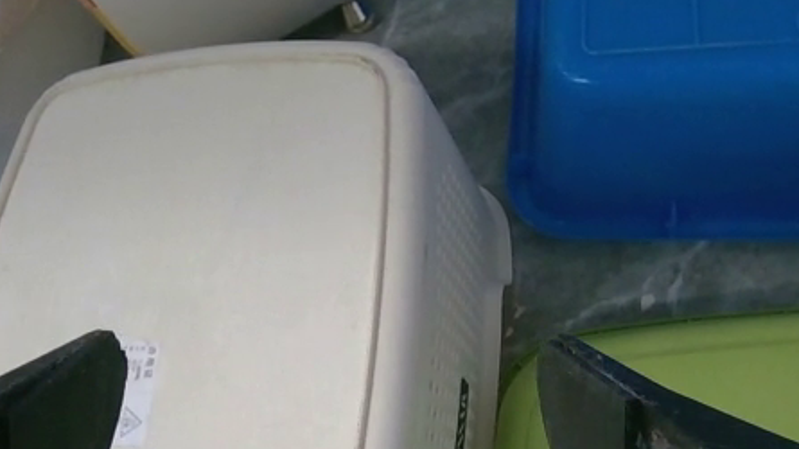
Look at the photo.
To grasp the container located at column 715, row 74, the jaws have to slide right.
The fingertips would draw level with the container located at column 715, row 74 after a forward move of 7.9 in.
